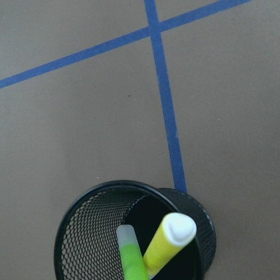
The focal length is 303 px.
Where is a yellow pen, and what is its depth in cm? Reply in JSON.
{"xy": [169, 243], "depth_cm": 13.4}
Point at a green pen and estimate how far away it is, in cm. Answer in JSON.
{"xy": [137, 278], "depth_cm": 16.4}
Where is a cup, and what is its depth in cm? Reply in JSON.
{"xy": [80, 262], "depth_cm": 21.0}
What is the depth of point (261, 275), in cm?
22.8
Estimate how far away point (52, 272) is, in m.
0.299
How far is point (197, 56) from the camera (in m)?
0.264
